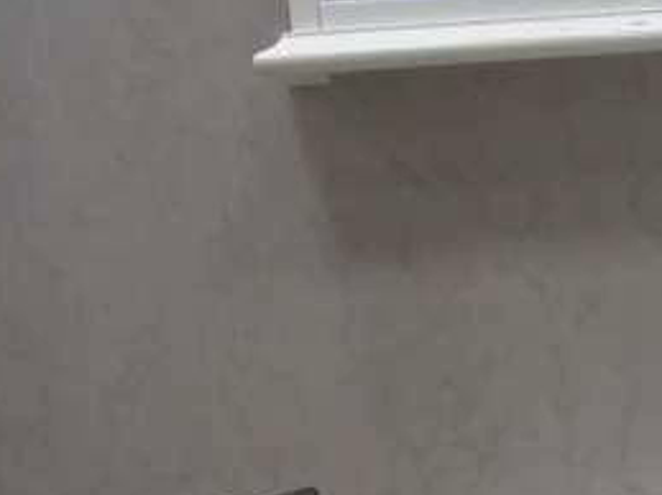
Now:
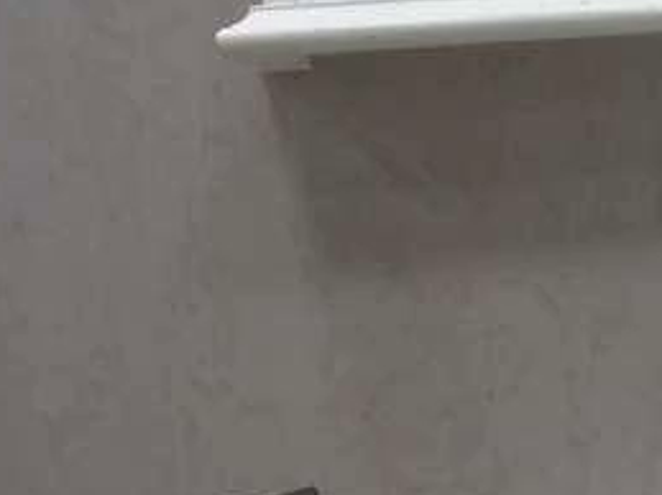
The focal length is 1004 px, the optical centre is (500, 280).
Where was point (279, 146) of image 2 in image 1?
[303, 150]
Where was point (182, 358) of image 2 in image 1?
[218, 334]
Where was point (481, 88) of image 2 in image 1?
[478, 99]
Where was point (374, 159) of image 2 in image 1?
[385, 161]
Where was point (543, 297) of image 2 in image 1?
[532, 281]
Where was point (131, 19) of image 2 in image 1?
[176, 40]
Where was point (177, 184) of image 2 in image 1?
[215, 183]
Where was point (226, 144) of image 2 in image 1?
[257, 148]
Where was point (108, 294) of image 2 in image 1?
[155, 279]
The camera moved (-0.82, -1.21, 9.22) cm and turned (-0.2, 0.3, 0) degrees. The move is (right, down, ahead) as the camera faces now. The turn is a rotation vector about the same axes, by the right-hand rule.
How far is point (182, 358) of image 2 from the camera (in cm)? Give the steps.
Match in image 1: (218, 334)
Lens distortion: small
Without the rotation = (218, 334) rotated by (0.2, -0.3, 0) degrees = (212, 331)
Disparity in x = 212 - 182 = 30 px
Pixels from centre = 212 - 500 = -288 px
Depth = (focal length * move right - pixels from centre * move ahead) / disparity = (1004 * (-0.82) - (-288) * 9.22) / 30 = (-823.28 - (-2655.36)) / 30 = 1832.08 / 30 = 61.1 cm
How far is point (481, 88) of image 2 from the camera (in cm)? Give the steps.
Match in image 1: (478, 99)
Lens distortion: small
Without the rotation = (478, 99) rotated by (0.2, -0.3, 0) degrees = (473, 95)
Disparity in x = 473 - 481 = -8 px, too small to triangulate
Estimated depth: about 60.4 cm
